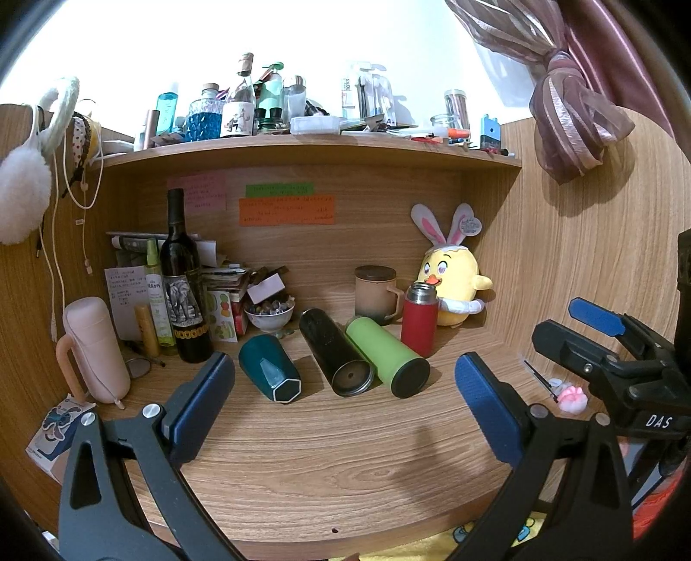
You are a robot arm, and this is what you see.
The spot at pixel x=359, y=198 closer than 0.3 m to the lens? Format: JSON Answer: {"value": false}
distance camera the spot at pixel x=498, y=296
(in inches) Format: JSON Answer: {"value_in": 19.6}
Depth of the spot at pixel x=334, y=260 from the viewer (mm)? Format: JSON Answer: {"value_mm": 603}
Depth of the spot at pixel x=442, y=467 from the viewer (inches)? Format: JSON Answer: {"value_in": 8.8}
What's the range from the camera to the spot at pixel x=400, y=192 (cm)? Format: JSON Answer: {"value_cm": 58.5}
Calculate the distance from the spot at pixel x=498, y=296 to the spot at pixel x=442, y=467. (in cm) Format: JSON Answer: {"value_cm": 39.2}
